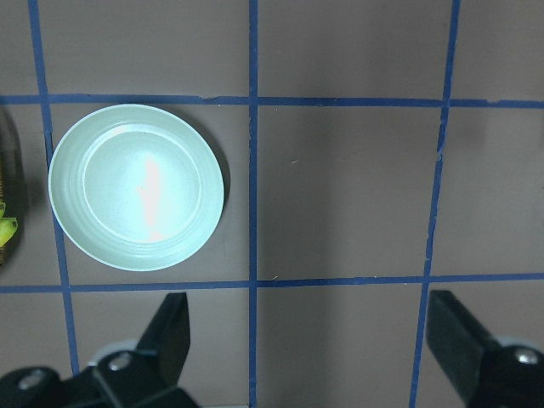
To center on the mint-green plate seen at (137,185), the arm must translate left.
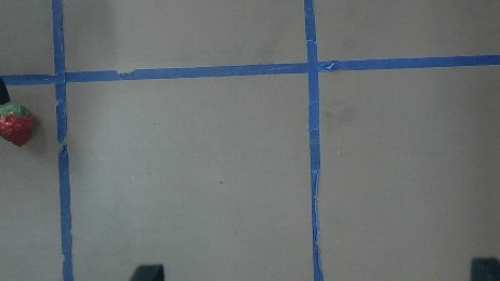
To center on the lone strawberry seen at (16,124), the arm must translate left.
